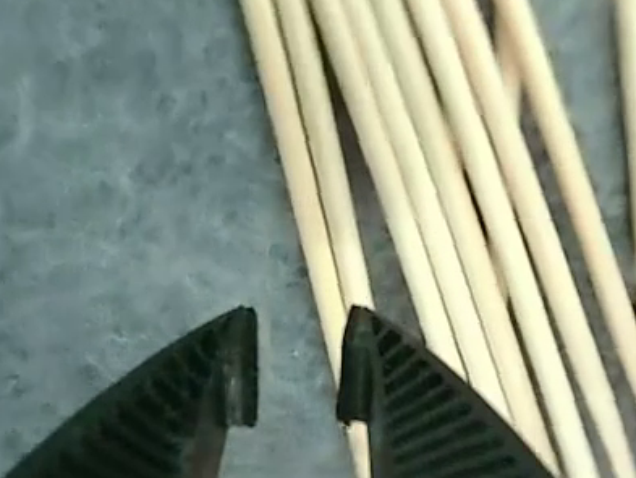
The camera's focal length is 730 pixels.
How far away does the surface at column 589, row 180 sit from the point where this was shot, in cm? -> Approximately 15.3 cm
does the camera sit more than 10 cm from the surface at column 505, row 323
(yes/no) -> Yes
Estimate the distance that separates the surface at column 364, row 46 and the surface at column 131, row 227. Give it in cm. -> Approximately 6.0 cm
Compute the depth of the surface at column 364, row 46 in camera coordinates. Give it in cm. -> Approximately 14.2 cm
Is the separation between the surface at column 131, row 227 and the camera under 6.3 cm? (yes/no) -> No
